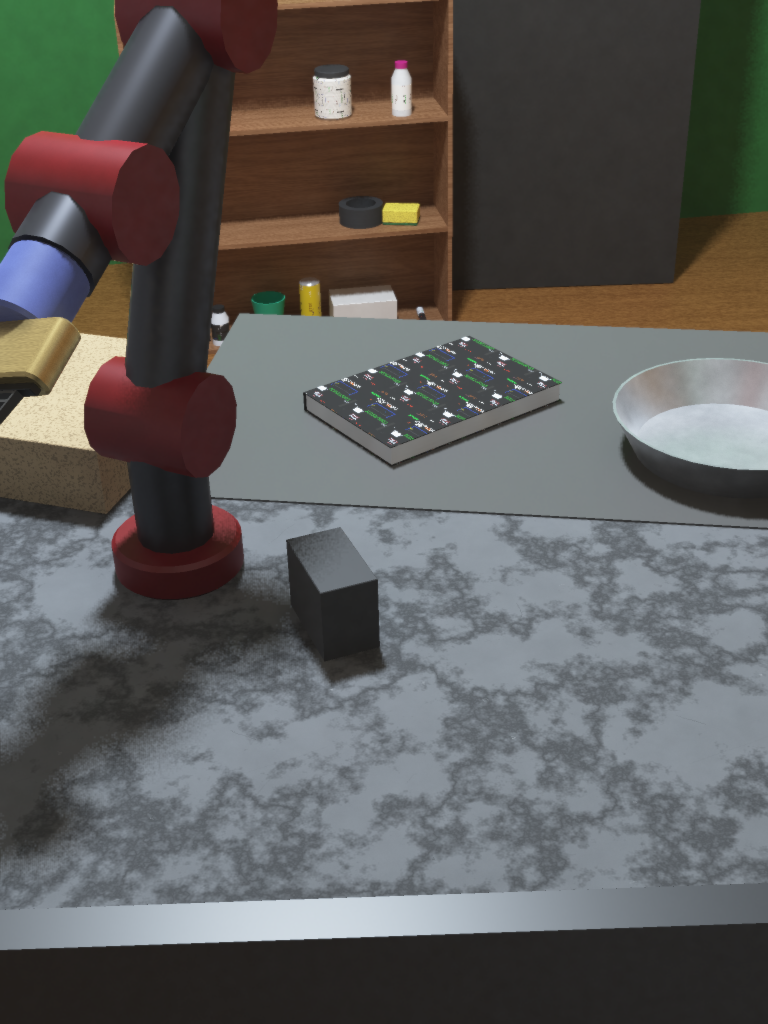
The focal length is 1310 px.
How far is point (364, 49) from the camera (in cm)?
320.5
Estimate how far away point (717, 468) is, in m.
1.214
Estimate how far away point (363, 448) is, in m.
1.350
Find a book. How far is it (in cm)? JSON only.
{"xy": [431, 399], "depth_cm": 139.2}
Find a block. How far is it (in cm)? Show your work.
Location: (333, 593)
Edge pixels: (320, 532), (349, 654)
Span in pixels = sqrt((349 - 320)^2 + (654 - 532)^2) = 125 px
Physical span ≈ 10.5 cm
Distance from the camera = focal length * physical span / span in pixels = 1310 * 10.5 / 125 = 110.0 cm
